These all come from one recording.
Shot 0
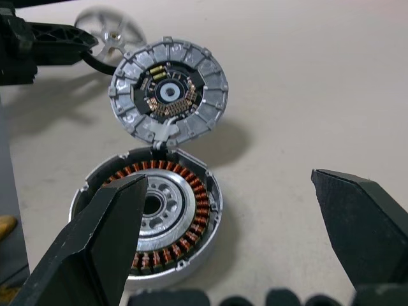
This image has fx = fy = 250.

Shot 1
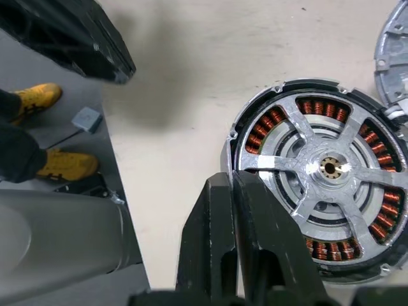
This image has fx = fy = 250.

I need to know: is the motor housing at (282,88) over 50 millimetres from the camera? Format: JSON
{"estimate": true}
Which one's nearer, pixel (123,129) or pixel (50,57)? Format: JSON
{"estimate": "pixel (50,57)"}
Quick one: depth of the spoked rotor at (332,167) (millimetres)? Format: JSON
{"estimate_mm": 114}
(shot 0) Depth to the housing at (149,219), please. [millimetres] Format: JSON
{"estimate_mm": 155}
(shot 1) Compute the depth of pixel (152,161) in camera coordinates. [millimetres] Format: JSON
{"estimate_mm": 147}
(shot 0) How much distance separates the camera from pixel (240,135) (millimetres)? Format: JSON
{"estimate_mm": 239}
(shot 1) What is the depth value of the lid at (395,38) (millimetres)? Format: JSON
{"estimate_mm": 121}
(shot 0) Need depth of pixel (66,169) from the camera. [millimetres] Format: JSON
{"estimate_mm": 210}
